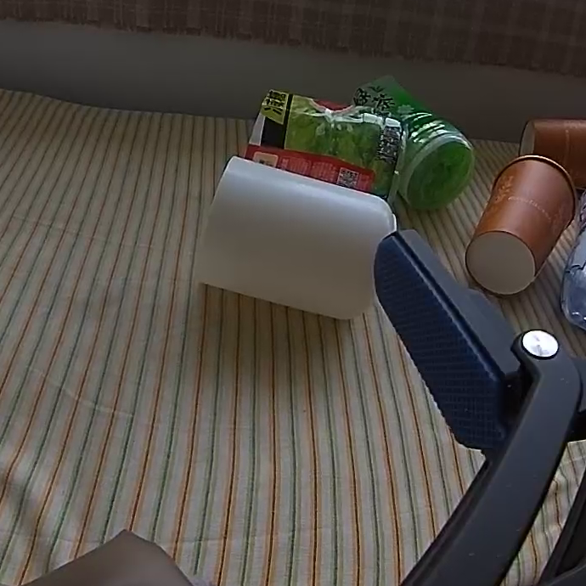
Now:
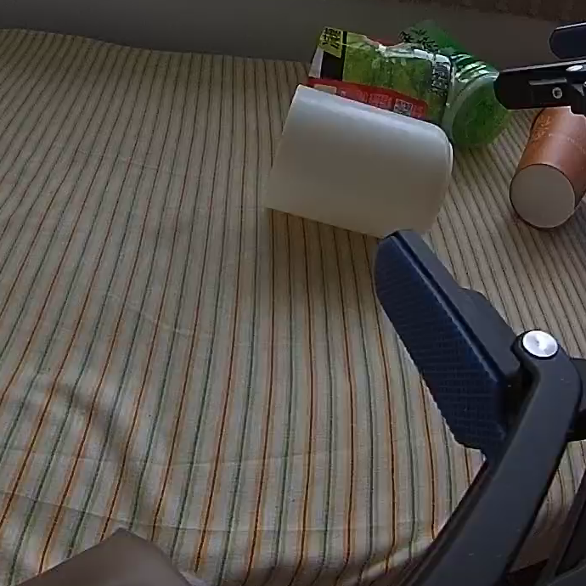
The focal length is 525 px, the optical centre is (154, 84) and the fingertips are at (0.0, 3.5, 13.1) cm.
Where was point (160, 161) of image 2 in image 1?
[96, 229]
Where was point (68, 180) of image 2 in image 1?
[0, 247]
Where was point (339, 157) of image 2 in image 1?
[270, 235]
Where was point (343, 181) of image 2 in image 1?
[275, 259]
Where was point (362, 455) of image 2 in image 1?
[281, 542]
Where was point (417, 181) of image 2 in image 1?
[355, 256]
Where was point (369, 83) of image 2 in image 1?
[312, 151]
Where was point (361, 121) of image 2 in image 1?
[296, 194]
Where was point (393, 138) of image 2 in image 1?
[331, 212]
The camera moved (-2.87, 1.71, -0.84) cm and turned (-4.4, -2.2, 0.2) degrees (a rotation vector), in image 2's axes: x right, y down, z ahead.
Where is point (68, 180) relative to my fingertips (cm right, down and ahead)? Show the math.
Match in image 1: (0, 247)
Lens distortion: too large to triangulate
Depth by eye: about 31.6 cm
Right of the camera: about -5.3 cm
Down from the camera: about 5.9 cm
From the fingertips = (right, down, depth) - fingertips = (-5.3, 5.9, 31.6) - (0.0, 3.5, 13.1) = (-5.3, 2.4, 18.5) cm
Would the fingertips close on that exact spot? no
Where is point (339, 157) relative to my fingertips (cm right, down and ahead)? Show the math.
Match in image 1: (270, 235)
Lens distortion: too large to triangulate
Depth by eye: about 25.5 cm
Right of the camera: about 9.5 cm
Down from the camera: about 3.7 cm
From the fingertips = (right, down, depth) - fingertips = (9.5, 3.7, 25.5) - (0.0, 3.5, 13.1) = (9.5, 0.2, 12.4) cm
Would the fingertips close on that exact spot? no
